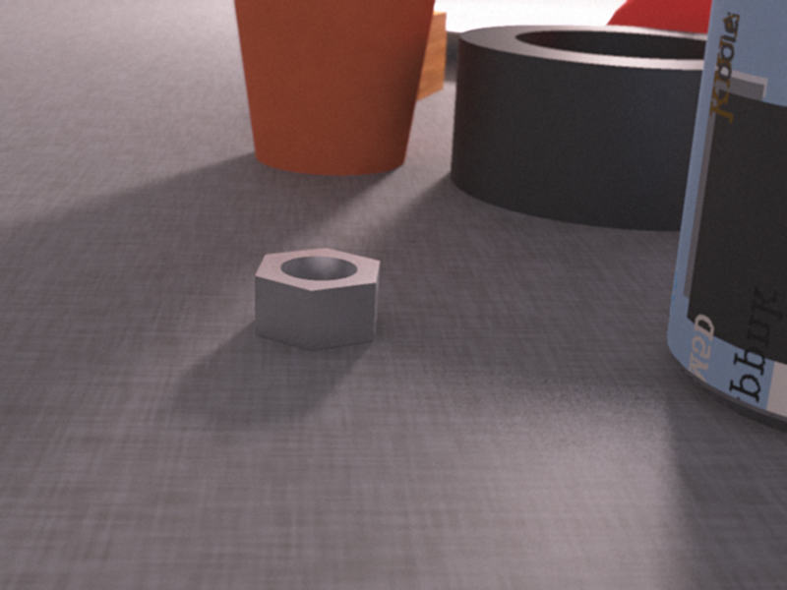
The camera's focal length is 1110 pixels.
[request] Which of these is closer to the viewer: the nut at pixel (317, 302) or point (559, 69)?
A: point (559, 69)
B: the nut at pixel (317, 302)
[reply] B
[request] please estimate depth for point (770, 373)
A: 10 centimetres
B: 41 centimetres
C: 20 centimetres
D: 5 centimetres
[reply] C
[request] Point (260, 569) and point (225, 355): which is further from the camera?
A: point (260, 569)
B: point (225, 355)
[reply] B
